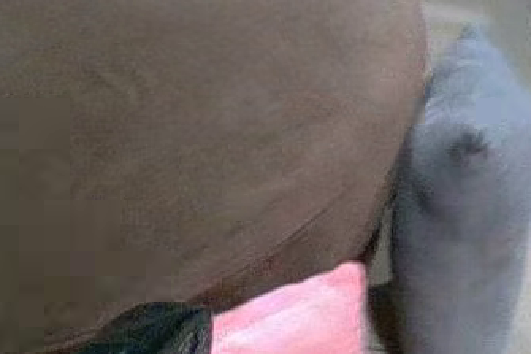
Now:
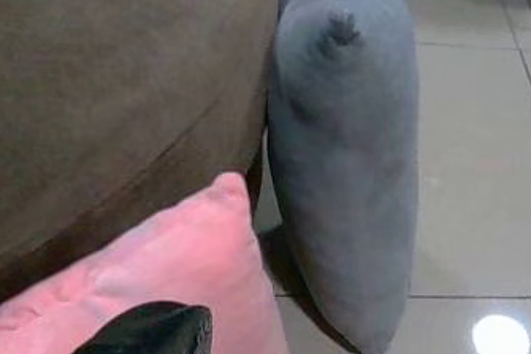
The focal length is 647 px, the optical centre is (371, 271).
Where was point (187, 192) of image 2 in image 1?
[312, 270]
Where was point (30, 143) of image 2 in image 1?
[194, 217]
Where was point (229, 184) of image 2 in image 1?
[348, 273]
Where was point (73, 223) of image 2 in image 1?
[214, 285]
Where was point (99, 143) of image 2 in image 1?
[246, 221]
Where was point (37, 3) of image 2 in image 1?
[219, 95]
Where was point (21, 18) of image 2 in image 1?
[205, 107]
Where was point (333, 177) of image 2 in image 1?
[443, 263]
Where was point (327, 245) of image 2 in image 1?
[427, 320]
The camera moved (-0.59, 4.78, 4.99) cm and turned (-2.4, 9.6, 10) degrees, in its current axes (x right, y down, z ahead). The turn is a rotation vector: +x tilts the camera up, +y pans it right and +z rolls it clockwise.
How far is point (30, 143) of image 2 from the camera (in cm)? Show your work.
Same point in image 1: (194, 217)
Lens distortion: small
With the camera's turn undone = (194, 217) rotated by (2.4, -9.6, -10) degrees = (60, 229)
Parallax in y = 229 - 143 = 86 px
Pixels from centre = 229 - 271 = -42 px
Depth = (focal length * move down - pixels from centre * move ahead) / parallax = (647 * 4.78 - (-42) * 4.99) / 86 = (3092.66 - (-209.58)) / 86 = 3302.24 / 86 = 38.4 cm
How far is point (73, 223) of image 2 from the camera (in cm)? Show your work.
Same point in image 1: (214, 285)
Lens distortion: small
With the camera's turn undone = (214, 285) rotated by (2.4, -9.6, -10) degrees = (97, 296)
Parallax in y = 296 - 223 = 73 px
Pixels from centre = 296 - 271 = 25 px
Depth = (focal length * move down - pixels from centre * move ahead) / parallax = (647 * 4.78 - 25 * 4.99) / 73 = (3092.66 - 124.75) / 73 = 2967.91 / 73 = 40.7 cm
